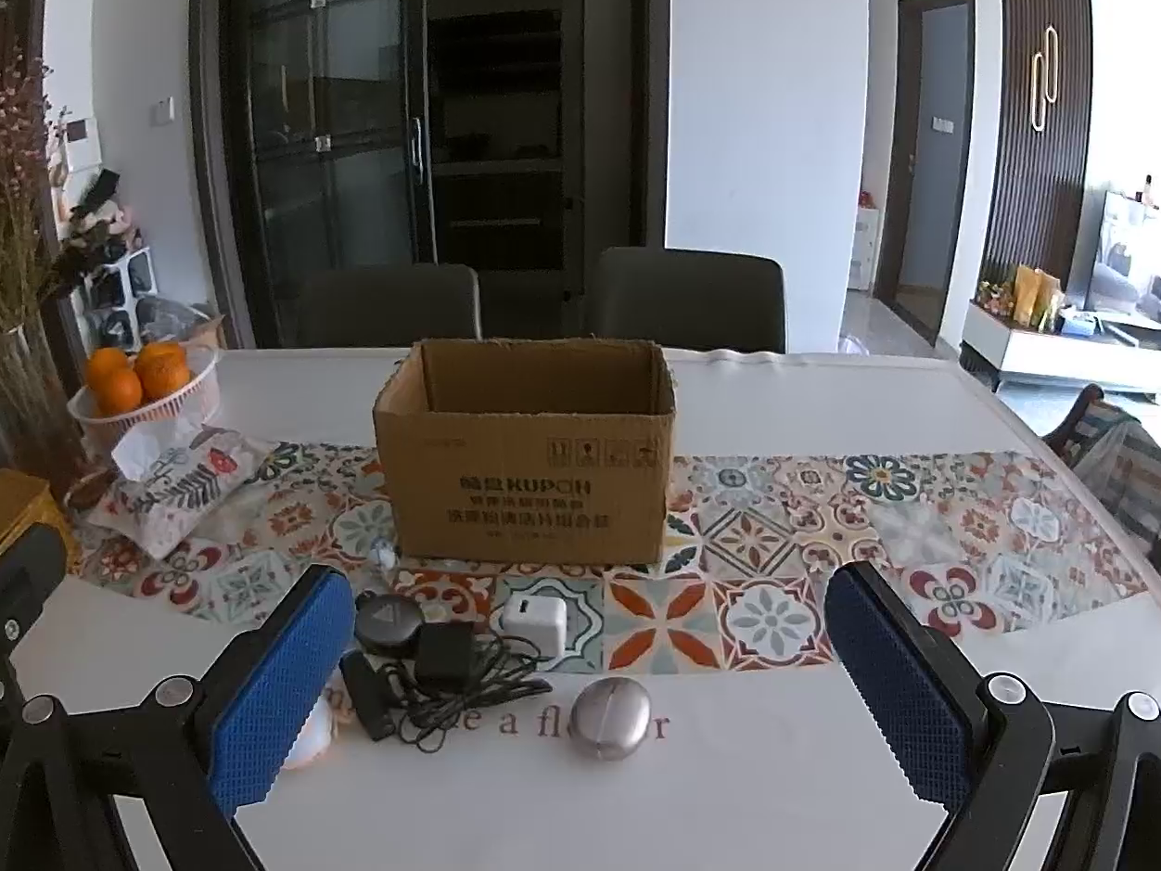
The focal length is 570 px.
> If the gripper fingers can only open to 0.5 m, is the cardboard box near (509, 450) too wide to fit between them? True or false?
False
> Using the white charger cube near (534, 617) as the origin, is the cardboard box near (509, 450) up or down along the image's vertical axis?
Up
